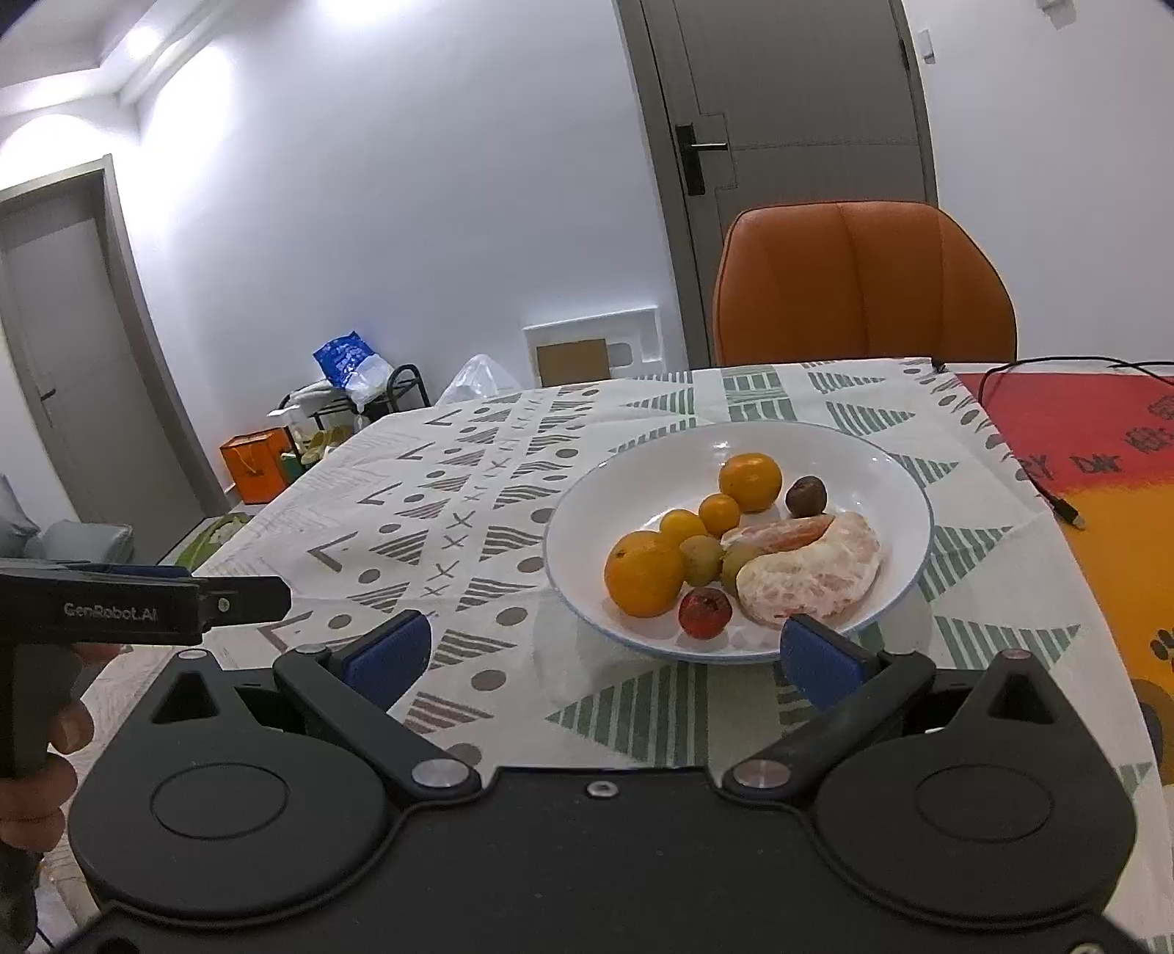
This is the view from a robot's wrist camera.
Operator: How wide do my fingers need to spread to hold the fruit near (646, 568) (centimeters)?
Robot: About 3.8 centimeters.
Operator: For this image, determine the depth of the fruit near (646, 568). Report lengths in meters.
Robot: 0.257 meters or so.
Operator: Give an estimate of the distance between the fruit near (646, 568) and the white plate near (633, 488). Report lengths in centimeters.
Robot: Just about 9.9 centimeters.
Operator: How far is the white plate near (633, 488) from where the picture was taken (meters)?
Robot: It's about 0.348 meters away.
